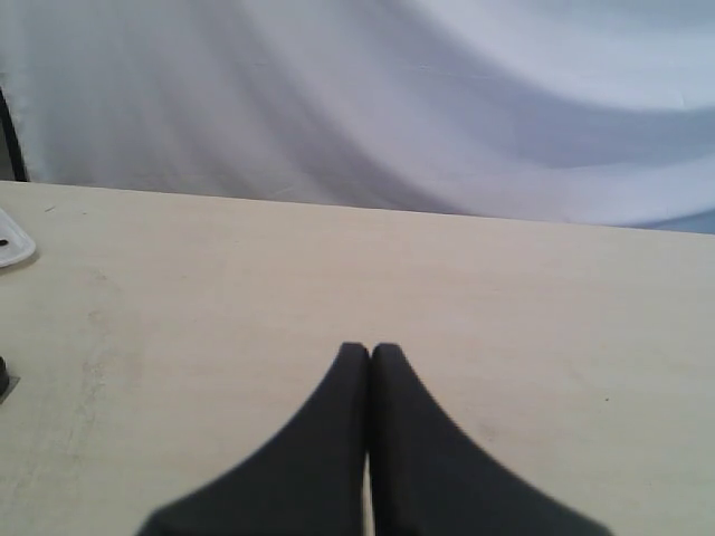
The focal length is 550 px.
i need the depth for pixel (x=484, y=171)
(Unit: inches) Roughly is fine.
Around 37 in
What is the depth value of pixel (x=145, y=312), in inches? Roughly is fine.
Around 19 in
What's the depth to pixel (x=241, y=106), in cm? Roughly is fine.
Around 91 cm
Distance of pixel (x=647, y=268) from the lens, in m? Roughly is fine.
Around 0.62 m
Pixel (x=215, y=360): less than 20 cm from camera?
No
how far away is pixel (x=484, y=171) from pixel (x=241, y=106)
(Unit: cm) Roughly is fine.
Around 42 cm
